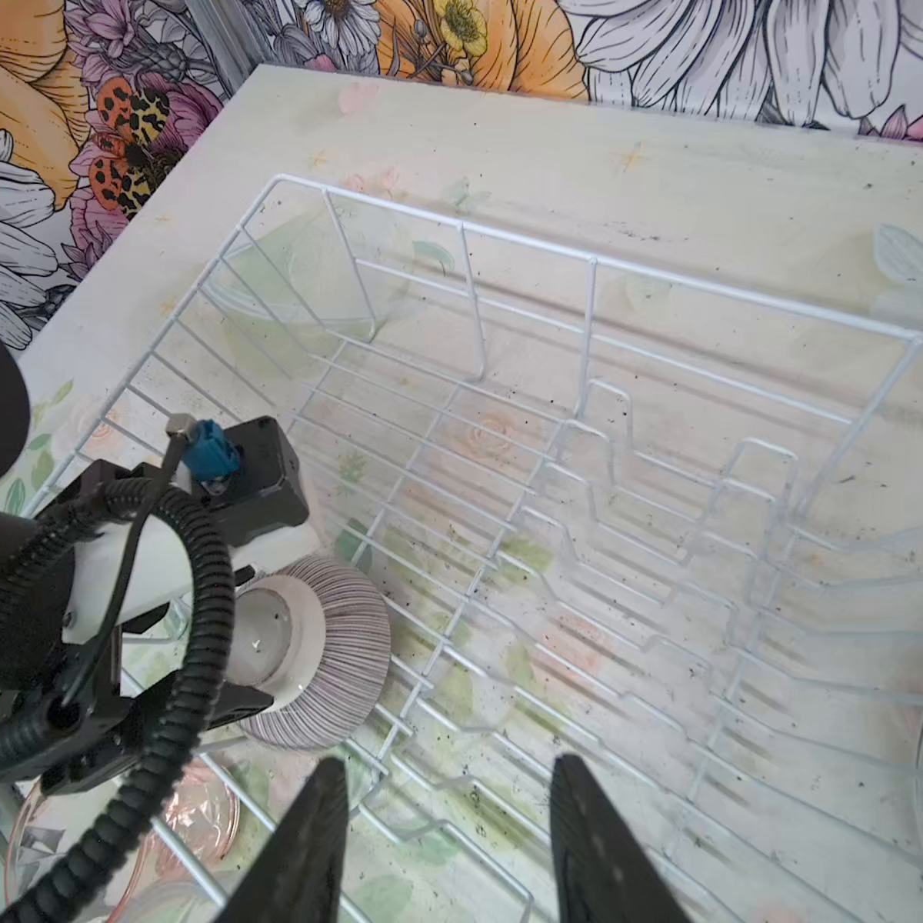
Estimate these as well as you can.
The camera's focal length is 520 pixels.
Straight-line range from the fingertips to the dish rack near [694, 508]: 11.0 inches.
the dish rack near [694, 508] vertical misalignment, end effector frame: Down by 2.7 inches.
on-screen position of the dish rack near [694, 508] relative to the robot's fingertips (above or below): Above.
